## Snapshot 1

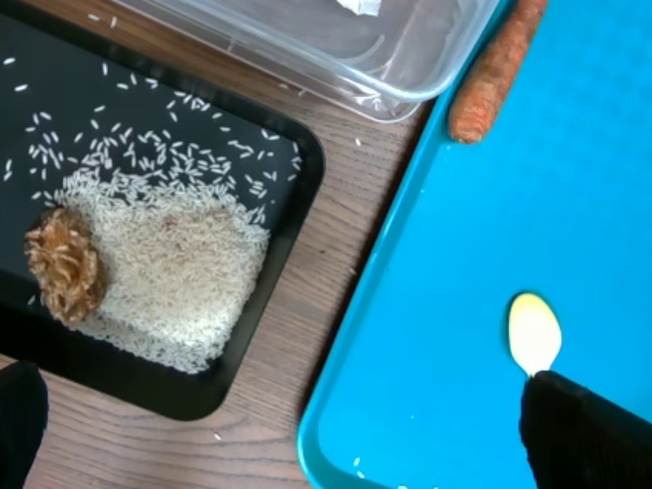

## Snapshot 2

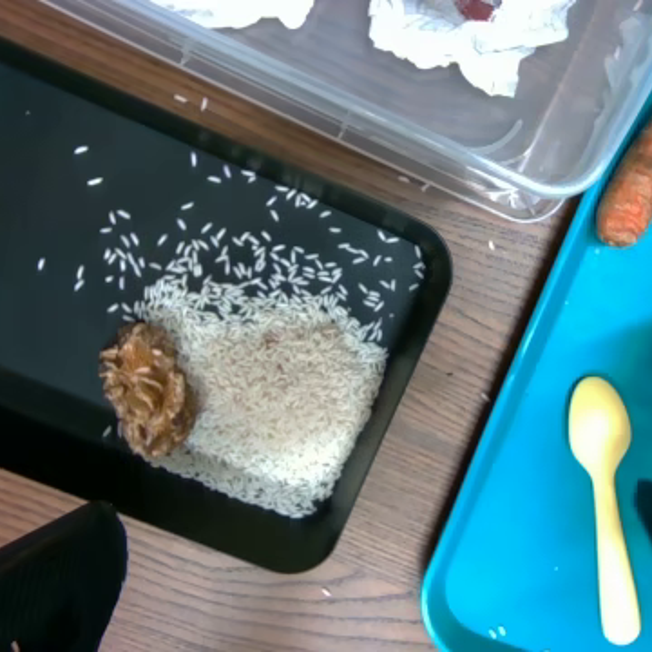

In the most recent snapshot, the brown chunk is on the left.
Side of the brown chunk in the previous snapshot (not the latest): left.
